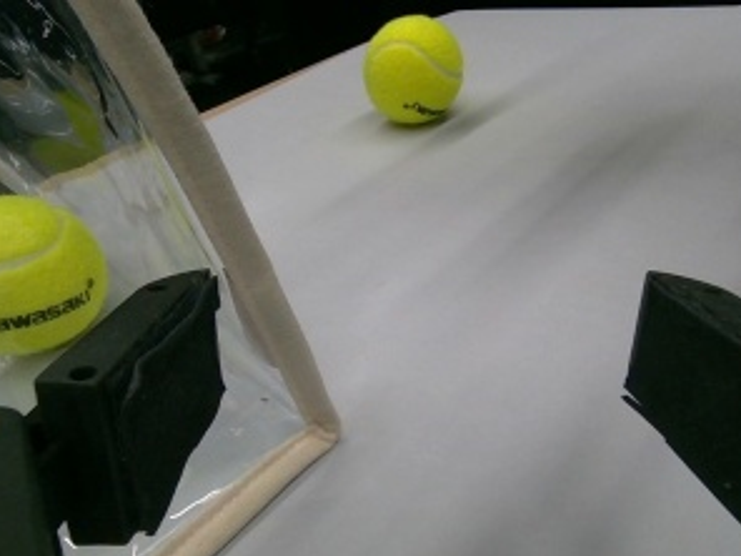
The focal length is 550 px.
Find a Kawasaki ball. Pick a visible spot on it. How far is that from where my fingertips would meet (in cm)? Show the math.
Where the fingertips would meet: at (436, 310), depth ≈ 11.2 cm
Kawasaki ball: at (11, 274), depth ≈ 20.1 cm
Ahead = object depth - fingertip depth = 20.1 - 11.2 = 8.9 cm
Right of the fingertips ≈ -15.0 cm
Down from the fingertips ≈ -1.2 cm
Distance = √(ahead² + right² + down²) = √(8.9² + (-15.0)² + (-1.2)²) = 17.5 cm
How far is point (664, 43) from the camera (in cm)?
43.9
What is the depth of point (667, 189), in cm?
26.4
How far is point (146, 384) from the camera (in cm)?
7.9
